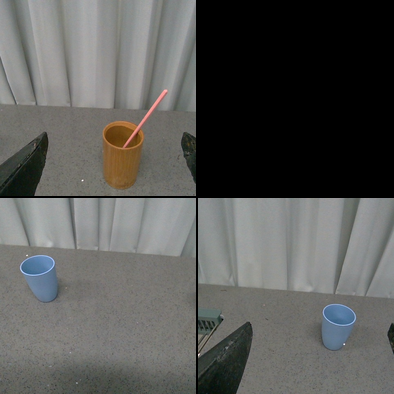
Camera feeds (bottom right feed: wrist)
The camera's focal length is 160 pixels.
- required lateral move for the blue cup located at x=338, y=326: right
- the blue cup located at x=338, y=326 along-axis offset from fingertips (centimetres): 19.9
